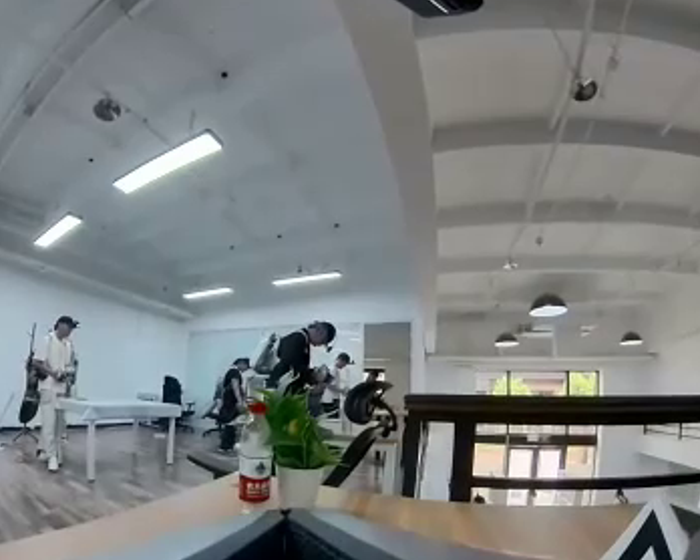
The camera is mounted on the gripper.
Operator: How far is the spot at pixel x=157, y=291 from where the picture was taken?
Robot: I'd estimate 5.56 m.
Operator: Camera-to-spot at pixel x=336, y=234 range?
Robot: That's 5.44 m.
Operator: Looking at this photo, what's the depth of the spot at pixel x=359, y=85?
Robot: 2.80 m.
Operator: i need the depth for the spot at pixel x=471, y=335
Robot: Its depth is about 6.99 m.
